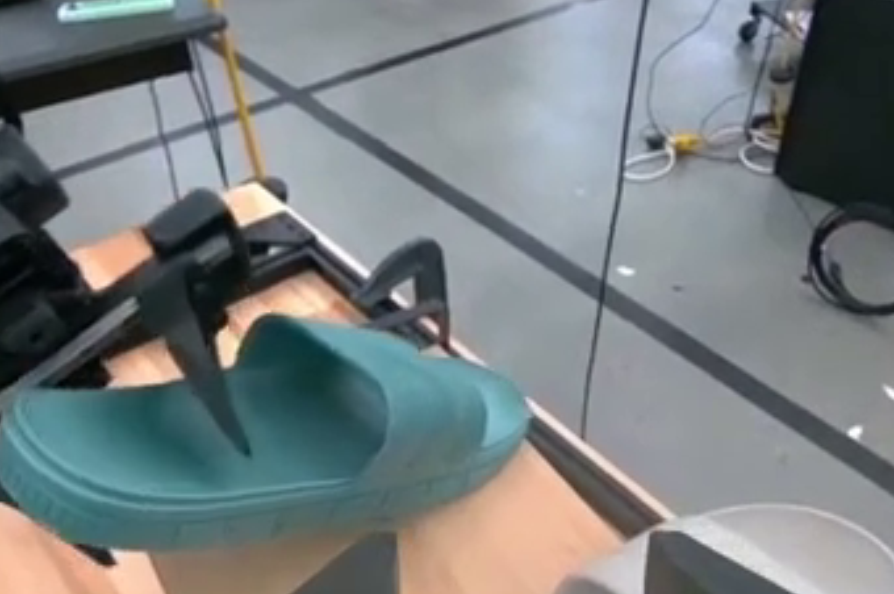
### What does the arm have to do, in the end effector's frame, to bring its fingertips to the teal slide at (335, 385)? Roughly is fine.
Left: 3 inches, then down: 3 inches, then forward: 11 inches

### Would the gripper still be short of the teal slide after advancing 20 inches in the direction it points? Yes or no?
No

